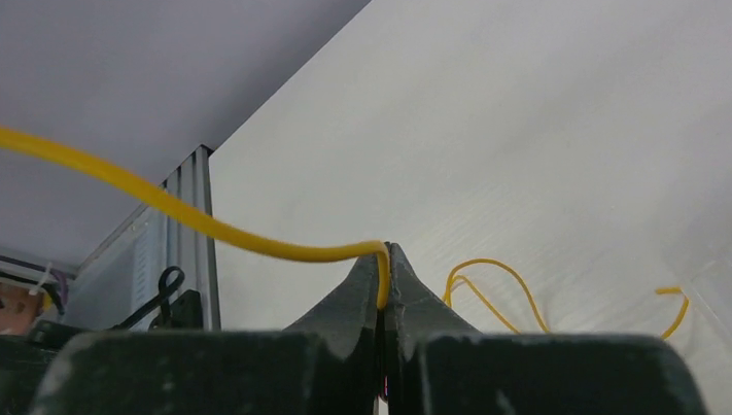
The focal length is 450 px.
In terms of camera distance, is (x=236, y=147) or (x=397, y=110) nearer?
(x=397, y=110)

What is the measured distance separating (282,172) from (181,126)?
0.653 ft

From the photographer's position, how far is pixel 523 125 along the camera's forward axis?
276 mm

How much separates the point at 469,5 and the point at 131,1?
1.068 feet

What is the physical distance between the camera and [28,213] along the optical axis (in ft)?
1.876

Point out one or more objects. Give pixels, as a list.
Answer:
- yellow wire (158,199)

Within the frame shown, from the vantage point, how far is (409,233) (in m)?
0.299

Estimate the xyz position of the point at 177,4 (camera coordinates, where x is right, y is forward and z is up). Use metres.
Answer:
(-0.189, 0.449, 0.204)

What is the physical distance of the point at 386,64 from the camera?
15.44 inches

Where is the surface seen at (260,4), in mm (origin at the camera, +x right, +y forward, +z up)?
(-110, 470, 214)

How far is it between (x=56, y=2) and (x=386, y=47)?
1.024 ft

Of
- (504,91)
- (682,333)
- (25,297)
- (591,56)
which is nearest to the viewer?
(682,333)

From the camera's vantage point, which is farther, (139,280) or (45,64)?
(139,280)

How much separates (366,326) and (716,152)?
0.694ft

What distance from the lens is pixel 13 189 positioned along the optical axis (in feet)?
1.789

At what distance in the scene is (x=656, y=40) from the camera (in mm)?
242

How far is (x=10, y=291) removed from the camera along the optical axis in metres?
0.648

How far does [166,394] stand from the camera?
3.2 centimetres
